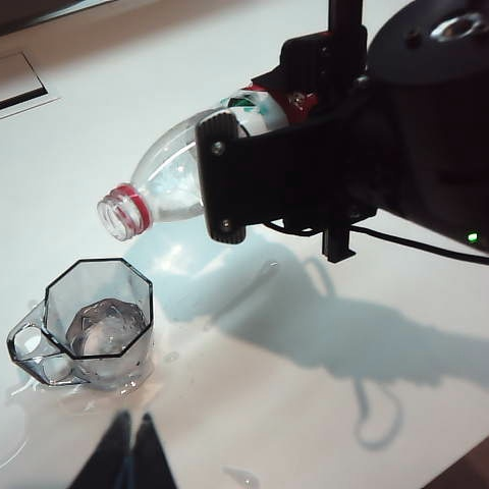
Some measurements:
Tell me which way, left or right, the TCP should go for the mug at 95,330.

left

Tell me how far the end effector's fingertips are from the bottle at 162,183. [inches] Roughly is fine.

about 8 inches

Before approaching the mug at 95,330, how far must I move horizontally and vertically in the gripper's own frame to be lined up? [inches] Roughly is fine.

left by 3 inches and down by 7 inches

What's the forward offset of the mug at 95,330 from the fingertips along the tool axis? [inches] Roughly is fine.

about 10 inches

